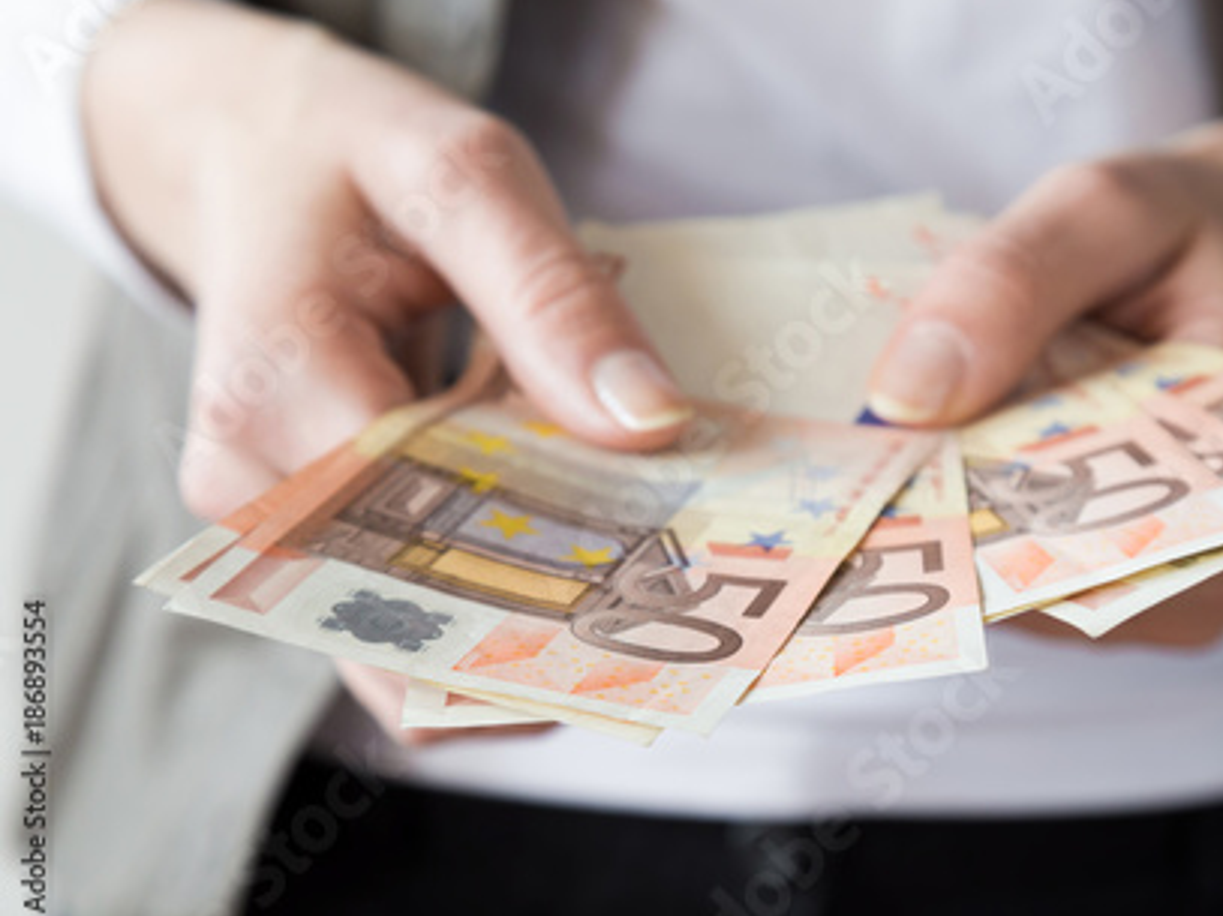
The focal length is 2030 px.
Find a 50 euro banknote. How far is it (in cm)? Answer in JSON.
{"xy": [551, 554], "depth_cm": 34.1}
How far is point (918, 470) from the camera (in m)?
0.365
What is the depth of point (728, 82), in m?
0.441
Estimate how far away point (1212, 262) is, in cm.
39.6
